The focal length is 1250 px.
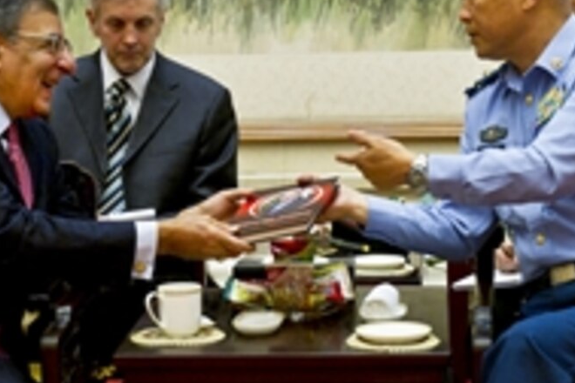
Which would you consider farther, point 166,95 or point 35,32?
point 166,95

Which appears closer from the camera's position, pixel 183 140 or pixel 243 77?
pixel 183 140

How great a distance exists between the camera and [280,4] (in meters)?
4.97

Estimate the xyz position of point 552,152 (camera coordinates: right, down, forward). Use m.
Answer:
(0.55, -0.08, 2.63)

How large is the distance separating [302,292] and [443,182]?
1.28 feet

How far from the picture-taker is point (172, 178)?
358 centimetres

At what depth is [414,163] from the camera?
272cm

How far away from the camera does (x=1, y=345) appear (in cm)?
285

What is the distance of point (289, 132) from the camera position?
4952mm

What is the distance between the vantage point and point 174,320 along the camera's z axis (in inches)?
104

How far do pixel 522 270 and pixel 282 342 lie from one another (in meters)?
0.61

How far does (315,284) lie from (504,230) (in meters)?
0.52

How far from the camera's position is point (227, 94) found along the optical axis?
3753 mm

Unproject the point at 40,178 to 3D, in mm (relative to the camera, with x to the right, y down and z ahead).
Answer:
(-599, -33, 3023)

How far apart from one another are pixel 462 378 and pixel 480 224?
0.62 m

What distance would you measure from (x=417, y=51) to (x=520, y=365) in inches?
106

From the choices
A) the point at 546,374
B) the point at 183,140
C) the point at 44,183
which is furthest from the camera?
the point at 183,140

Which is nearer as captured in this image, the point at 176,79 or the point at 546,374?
the point at 546,374

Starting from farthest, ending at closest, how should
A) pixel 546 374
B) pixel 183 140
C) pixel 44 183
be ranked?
pixel 183 140 > pixel 44 183 > pixel 546 374

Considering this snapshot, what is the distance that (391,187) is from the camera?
9.10ft

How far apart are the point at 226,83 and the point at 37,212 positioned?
2317 mm

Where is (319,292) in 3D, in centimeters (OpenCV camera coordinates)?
(7, 22, 278)

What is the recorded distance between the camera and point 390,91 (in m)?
4.99
